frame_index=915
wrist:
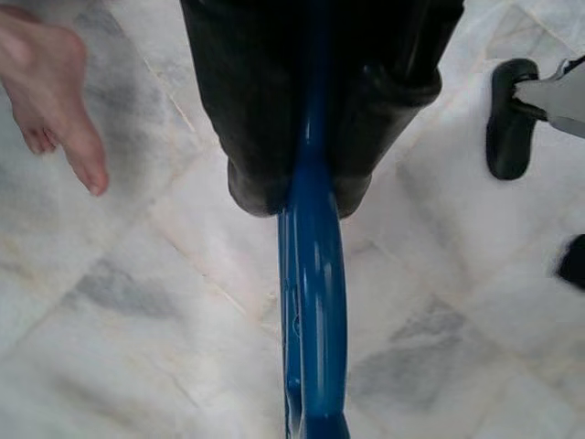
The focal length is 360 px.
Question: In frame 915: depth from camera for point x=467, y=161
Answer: 24.1in

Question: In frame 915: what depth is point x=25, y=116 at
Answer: 20.9in

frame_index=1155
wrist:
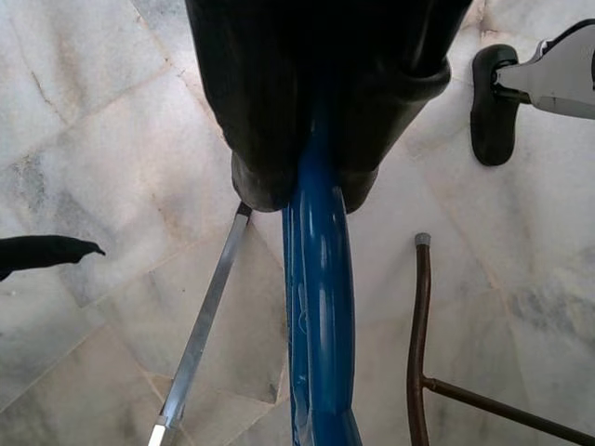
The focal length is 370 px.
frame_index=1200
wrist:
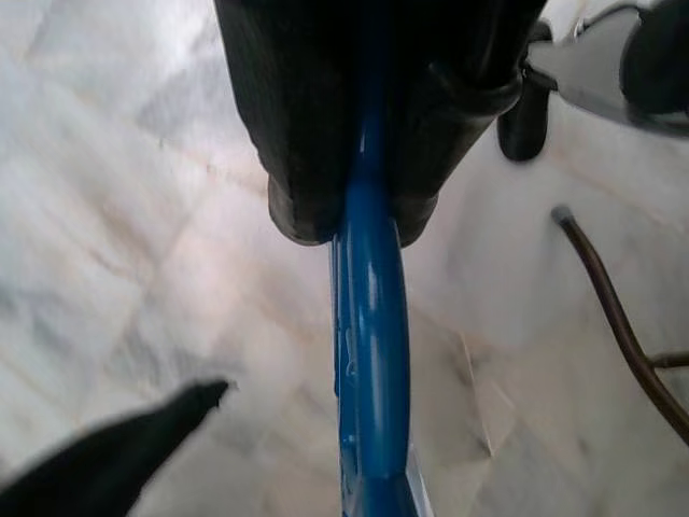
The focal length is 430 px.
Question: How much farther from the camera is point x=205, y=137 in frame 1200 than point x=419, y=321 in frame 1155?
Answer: 3.3in

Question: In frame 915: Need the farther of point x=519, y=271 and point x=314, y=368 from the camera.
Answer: point x=519, y=271

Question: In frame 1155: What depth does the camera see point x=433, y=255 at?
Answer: 24.6in

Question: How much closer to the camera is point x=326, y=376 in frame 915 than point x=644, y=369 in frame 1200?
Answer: 19.6in

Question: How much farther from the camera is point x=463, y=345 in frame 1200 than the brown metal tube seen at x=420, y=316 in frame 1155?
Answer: 4.1in

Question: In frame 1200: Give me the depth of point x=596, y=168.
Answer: 23.5in

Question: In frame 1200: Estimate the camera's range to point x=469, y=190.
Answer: 23.7in

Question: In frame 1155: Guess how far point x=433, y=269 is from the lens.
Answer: 24.7in

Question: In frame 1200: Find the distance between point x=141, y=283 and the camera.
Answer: 24.6in

